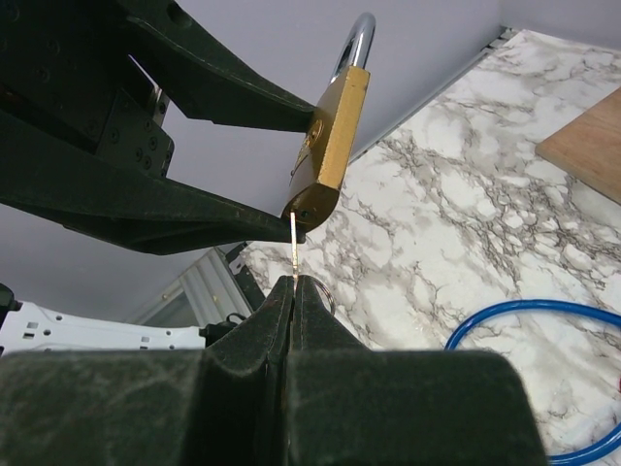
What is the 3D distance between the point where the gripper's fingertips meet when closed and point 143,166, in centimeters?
9.4

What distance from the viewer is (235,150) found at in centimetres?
64.8

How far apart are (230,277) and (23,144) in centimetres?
60.6

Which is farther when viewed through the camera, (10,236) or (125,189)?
(10,236)

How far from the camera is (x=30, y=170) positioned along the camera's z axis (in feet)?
0.35

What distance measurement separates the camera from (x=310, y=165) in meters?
0.14

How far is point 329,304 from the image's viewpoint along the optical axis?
22.92 inches

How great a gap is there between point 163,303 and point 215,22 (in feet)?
1.62

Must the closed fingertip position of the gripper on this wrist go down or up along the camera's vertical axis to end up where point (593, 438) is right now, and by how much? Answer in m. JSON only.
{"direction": "down", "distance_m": 0.187}

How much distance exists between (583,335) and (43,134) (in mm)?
526

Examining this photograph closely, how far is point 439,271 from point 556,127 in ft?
1.00

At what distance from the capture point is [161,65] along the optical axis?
0.505 ft

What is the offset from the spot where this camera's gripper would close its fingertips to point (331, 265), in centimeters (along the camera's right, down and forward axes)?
(3.6, 3.0, 47.2)

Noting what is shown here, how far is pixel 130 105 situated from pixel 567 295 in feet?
1.66

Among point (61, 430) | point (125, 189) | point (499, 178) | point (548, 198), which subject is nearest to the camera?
point (61, 430)

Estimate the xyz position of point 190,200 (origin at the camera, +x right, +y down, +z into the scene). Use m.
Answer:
(-0.046, -0.013, 0.142)

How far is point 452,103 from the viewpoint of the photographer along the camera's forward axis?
708mm

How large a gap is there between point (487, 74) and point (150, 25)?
0.73 m

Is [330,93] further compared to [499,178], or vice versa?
[499,178]

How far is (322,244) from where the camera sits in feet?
2.14

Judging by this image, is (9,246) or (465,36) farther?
(465,36)

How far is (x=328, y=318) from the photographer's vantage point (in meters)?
0.10

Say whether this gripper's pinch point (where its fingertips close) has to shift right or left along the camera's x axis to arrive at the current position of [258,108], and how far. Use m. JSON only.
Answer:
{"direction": "left", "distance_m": 0.019}

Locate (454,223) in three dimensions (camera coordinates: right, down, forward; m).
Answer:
(0.213, -0.017, 0.573)

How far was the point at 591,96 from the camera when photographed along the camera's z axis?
1.960 feet

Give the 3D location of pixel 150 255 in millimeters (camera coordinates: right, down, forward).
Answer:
(-295, 38, 690)

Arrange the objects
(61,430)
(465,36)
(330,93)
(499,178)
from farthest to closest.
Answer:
(465,36) → (499,178) → (330,93) → (61,430)
